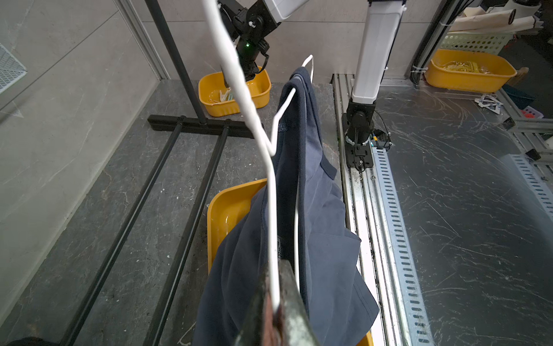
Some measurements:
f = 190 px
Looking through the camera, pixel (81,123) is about 53.5cm away.
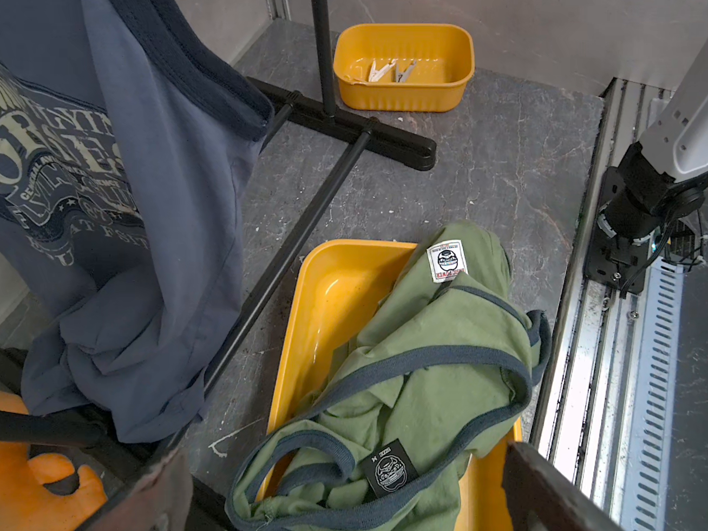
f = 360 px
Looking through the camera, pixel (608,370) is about 45.5cm away.
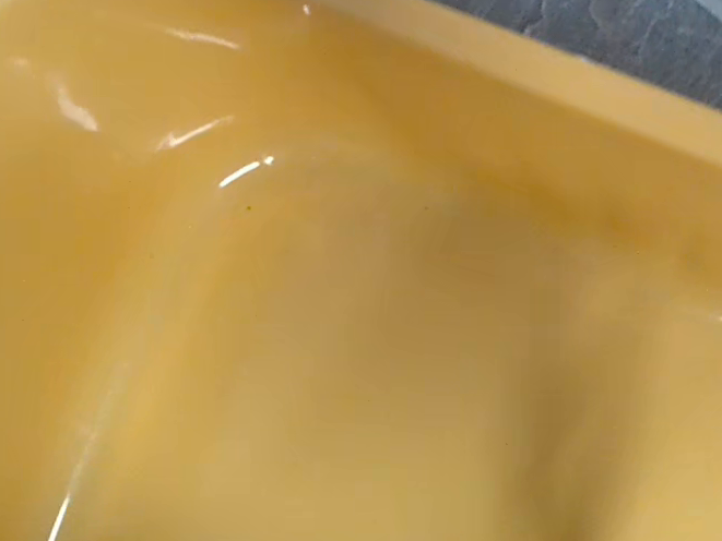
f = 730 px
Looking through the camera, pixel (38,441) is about 17.1cm away.
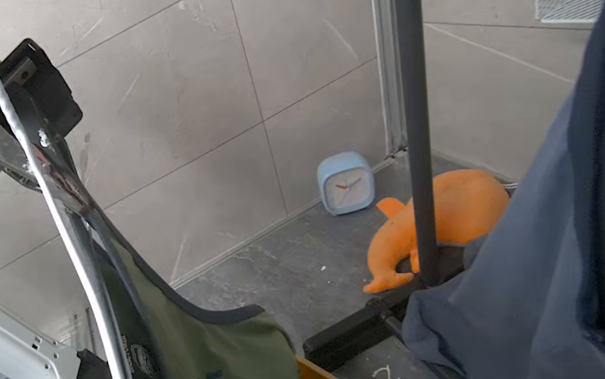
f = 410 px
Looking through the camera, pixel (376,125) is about 100.1cm away.
